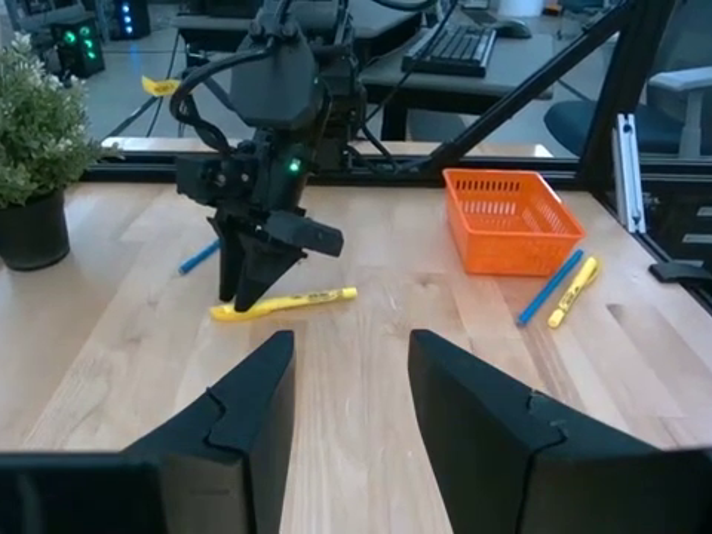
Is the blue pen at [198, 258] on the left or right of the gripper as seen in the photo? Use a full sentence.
Compared with the jaws, the blue pen at [198, 258] is off to the left.

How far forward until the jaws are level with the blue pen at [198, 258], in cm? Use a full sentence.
To be level with the blue pen at [198, 258], the gripper must still advance 38.7 cm.

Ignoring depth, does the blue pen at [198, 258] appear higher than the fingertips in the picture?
Yes.

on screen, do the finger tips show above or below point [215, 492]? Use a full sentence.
In the shot, the finger tips are above point [215, 492].

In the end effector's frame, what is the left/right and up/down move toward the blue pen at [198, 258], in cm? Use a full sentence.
The sideways and vertical offset from the gripper's axis to the blue pen at [198, 258] is 13.3 cm to the left and 10.6 cm down.

